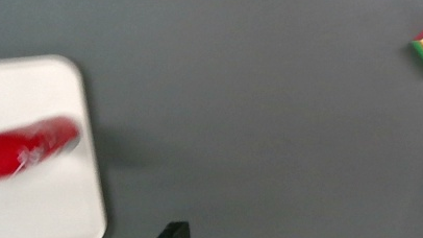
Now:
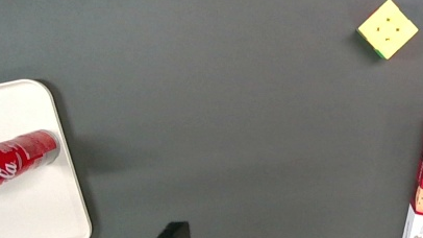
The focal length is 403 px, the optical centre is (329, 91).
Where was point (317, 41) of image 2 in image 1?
[371, 48]
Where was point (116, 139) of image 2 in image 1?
[145, 132]
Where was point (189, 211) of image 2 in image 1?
[212, 214]
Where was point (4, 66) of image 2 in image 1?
[29, 42]
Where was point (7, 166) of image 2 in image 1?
[30, 154]
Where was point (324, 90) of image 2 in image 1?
[373, 99]
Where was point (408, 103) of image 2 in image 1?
out of view
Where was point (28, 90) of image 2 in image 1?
[54, 70]
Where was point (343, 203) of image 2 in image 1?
[378, 217]
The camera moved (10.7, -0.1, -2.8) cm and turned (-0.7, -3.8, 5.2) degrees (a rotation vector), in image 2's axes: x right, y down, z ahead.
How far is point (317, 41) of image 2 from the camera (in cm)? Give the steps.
Same point in image 1: (371, 48)
Lens distortion: small
With the camera's turn undone = (371, 48) rotated by (0.7, 3.8, -5.2) degrees = (394, 38)
Shift in x = 394 - 317 = 77 px
Pixels from centre = 394 - 329 = 65 px
Depth = (focal length * move right - pixels from centre * move ahead) / shift = (403 * 10.7 - 65 * (-2.8)) / 77 = (4312.1 - (-182)) / 77 = 4494.1 / 77 = 58.4 cm
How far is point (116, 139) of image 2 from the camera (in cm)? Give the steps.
Same point in image 1: (145, 132)
Lens distortion: small
With the camera's turn undone = (145, 132) rotated by (0.7, 3.8, -5.2) degrees = (181, 141)
Shift in x = 181 - 116 = 65 px
Pixels from centre = 181 - 329 = -148 px
Depth = (focal length * move right - pixels from centre * move ahead) / shift = (403 * 10.7 - (-148) * (-2.8)) / 65 = (4312.1 - 414.4) / 65 = 3897.7 / 65 = 60.0 cm
